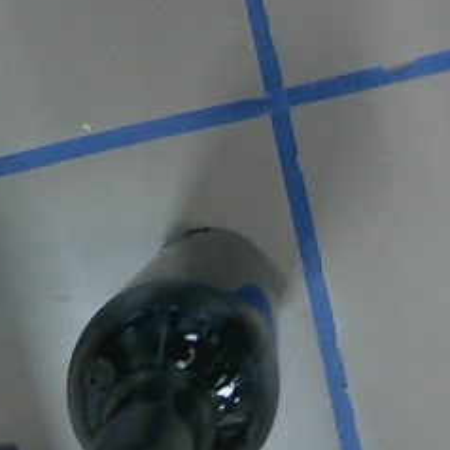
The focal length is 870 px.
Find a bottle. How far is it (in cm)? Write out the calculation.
Pixel: (176, 363)
Endpoints: (69, 400), (272, 420)
Apparent size = √((272 − 69)² + (420 − 400)²) = 204 px
Actual size ≈ 7.1 cm
Depth = focal length × actual size ÷ apparent size = 870 × 7.1 ÷ 204 = 30.3 cm
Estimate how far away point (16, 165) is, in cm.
45.6
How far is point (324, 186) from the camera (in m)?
0.445
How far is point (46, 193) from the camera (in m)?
0.457
